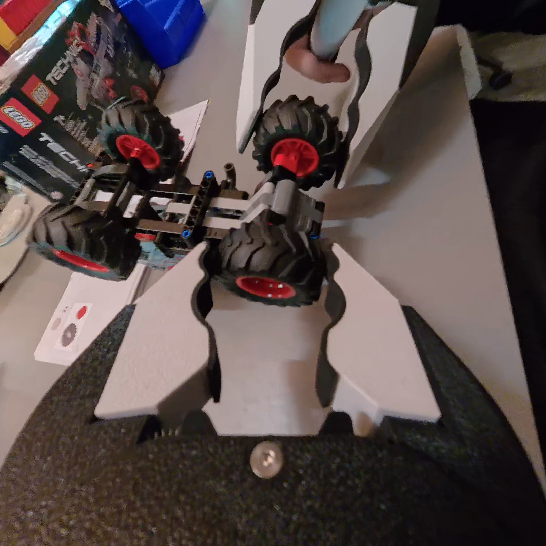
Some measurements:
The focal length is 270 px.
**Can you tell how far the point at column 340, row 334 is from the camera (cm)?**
8.2

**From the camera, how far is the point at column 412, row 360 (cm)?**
7.4

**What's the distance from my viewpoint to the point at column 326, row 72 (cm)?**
20.8

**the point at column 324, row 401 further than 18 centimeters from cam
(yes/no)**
No.

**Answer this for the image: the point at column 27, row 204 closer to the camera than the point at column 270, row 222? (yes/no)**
No.

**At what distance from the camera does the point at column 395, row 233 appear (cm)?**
20.0

